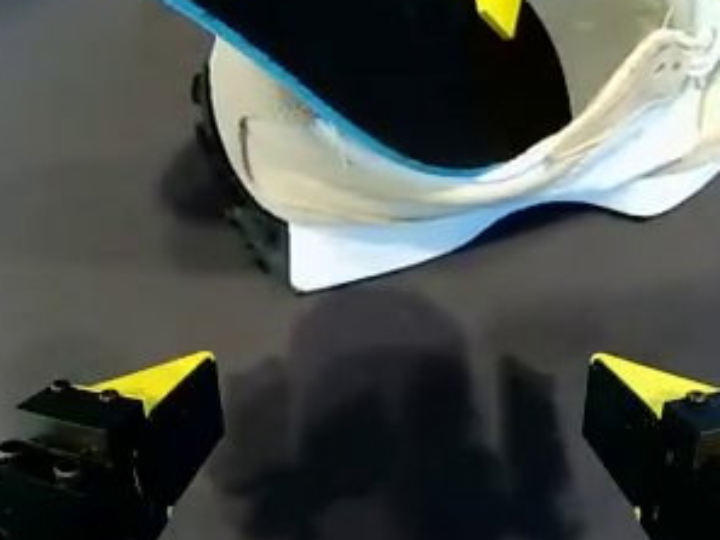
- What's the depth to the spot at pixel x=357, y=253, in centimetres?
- 19.0 centimetres
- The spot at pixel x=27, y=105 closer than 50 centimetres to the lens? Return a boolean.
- True
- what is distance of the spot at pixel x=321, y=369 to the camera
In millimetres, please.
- 198 millimetres
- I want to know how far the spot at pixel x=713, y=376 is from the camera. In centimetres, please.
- 18.4 centimetres
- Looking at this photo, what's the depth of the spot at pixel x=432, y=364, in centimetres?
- 19.6 centimetres
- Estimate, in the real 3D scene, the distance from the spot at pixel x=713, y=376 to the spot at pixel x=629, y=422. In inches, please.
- 5.6 inches
